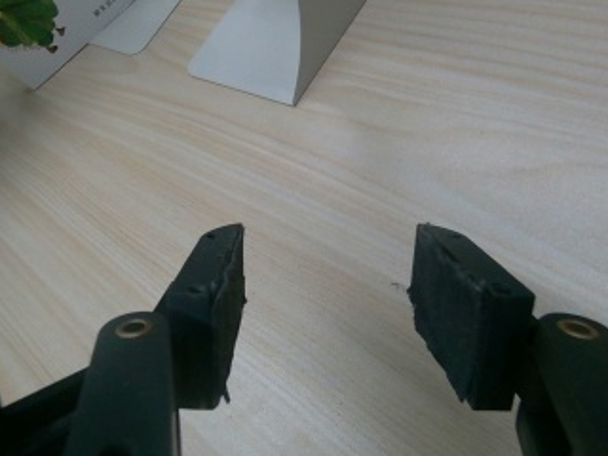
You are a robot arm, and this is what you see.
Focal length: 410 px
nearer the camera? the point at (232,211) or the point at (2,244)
the point at (232,211)
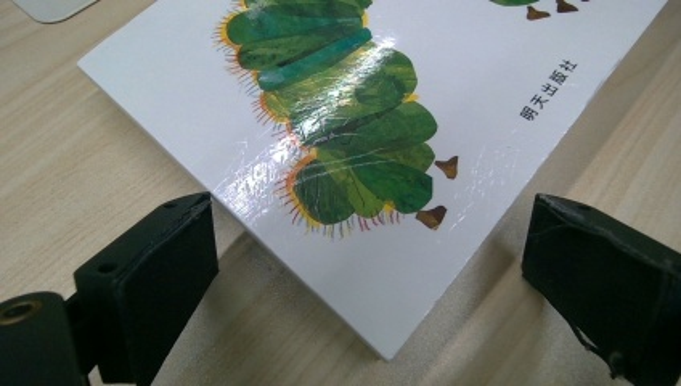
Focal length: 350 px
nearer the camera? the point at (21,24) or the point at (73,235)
the point at (73,235)
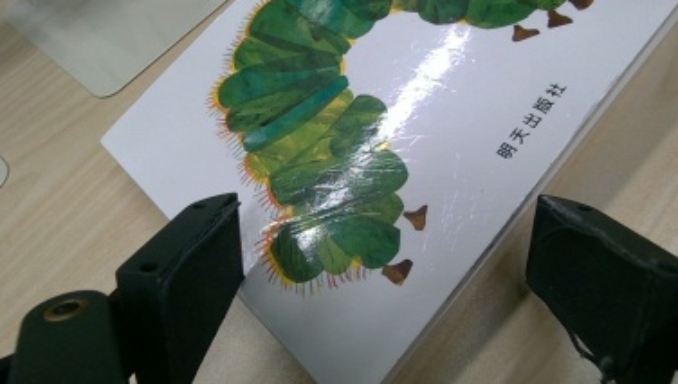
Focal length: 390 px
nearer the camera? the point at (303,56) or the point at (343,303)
the point at (343,303)
